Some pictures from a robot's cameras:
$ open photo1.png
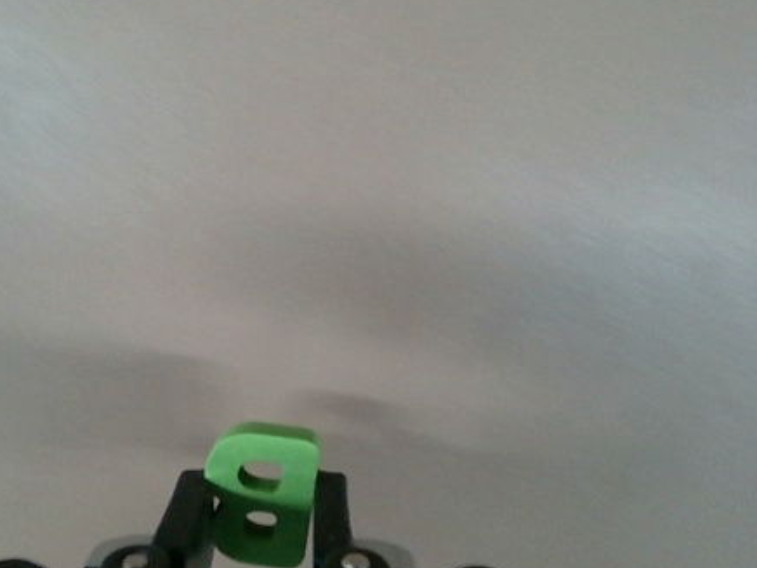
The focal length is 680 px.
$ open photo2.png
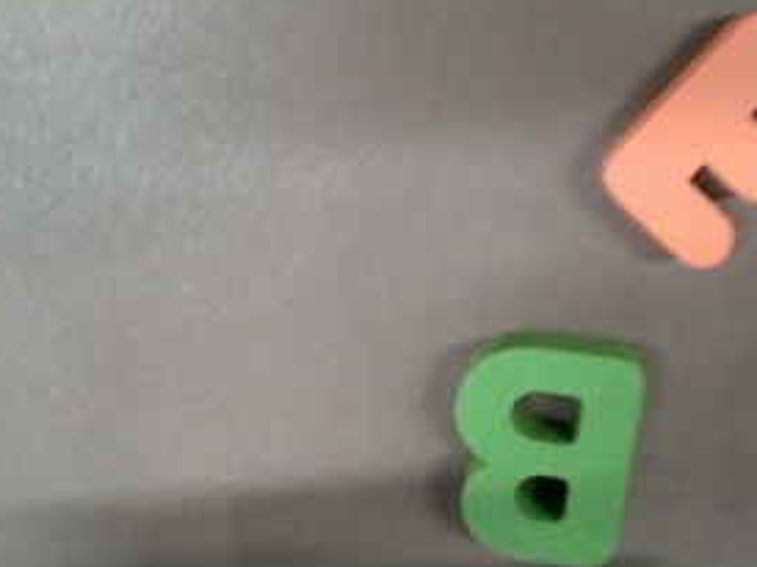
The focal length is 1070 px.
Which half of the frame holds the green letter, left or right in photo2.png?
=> right
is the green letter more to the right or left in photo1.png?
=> left
